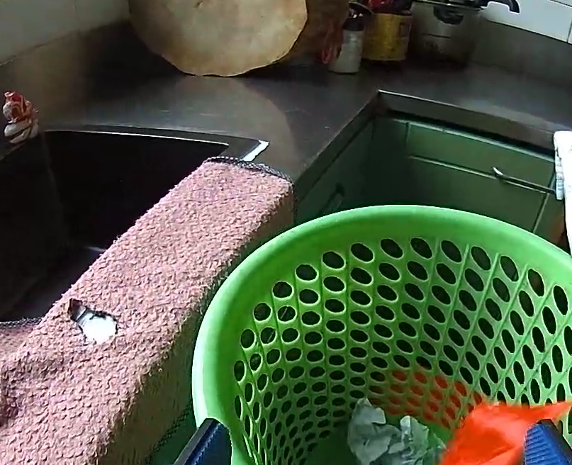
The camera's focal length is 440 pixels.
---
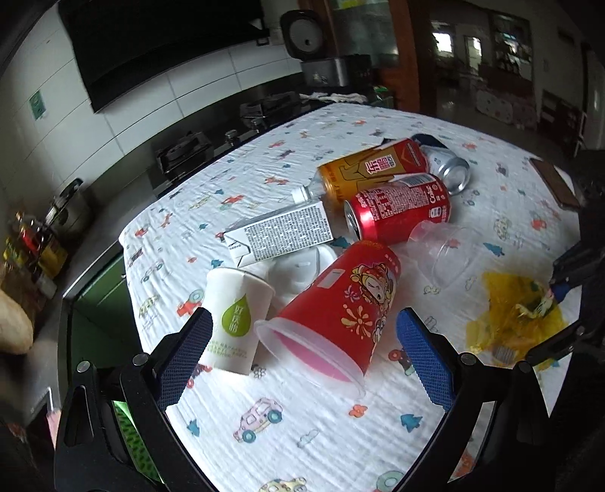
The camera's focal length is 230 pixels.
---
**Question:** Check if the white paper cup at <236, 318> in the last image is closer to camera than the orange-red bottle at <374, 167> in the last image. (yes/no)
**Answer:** Yes

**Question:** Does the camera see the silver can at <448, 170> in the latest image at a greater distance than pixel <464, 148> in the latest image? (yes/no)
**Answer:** No

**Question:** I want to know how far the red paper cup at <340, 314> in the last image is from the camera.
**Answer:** Looks like 0.135 m.

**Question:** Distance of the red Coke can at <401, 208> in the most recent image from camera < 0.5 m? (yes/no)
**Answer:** Yes

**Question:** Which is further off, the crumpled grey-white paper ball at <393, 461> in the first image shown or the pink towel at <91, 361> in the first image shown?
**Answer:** The crumpled grey-white paper ball, I'd say.

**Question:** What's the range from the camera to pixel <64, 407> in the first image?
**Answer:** 0.202 m from the camera.

